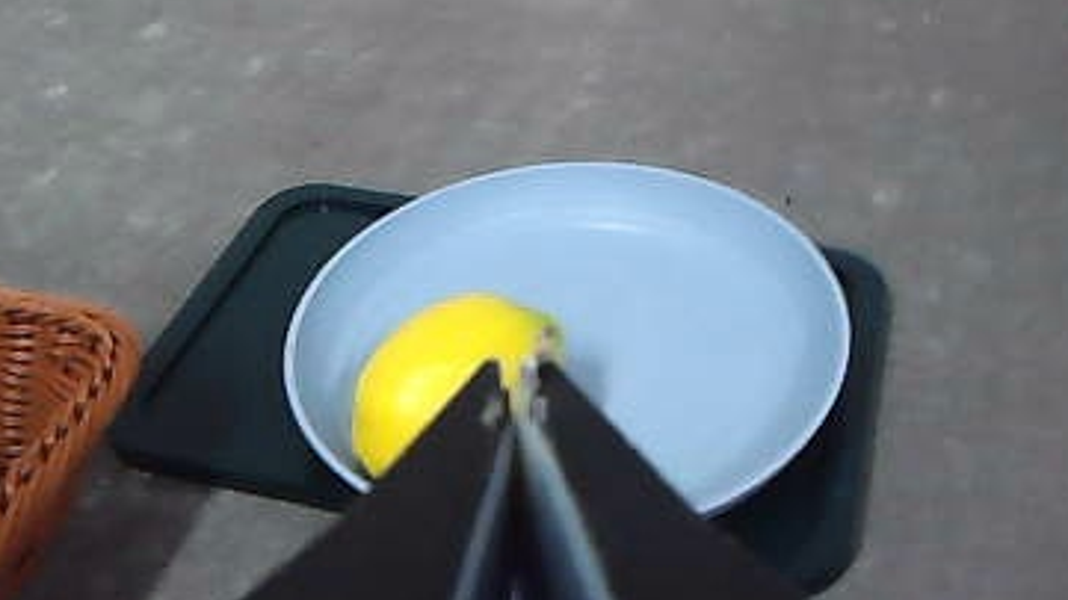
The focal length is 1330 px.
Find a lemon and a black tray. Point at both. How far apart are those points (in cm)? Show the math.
Lemon: pixel (445, 341), depth ≈ 42.3 cm
Black tray: pixel (208, 415), depth ≈ 48.4 cm
Difference across the image ≈ 9.6 cm
Depth difference = 48.4 − 42.3 = 6.1 cm
Total distance = √(difference across the image² + depth difference²) = √(9.6² + 6.1²) = 11.4 cm
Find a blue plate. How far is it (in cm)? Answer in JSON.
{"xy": [702, 311], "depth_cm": 50.0}
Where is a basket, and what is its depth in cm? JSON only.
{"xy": [4, 385], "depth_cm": 45.9}
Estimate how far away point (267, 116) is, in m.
0.656
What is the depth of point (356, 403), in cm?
42.4
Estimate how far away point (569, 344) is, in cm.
49.3
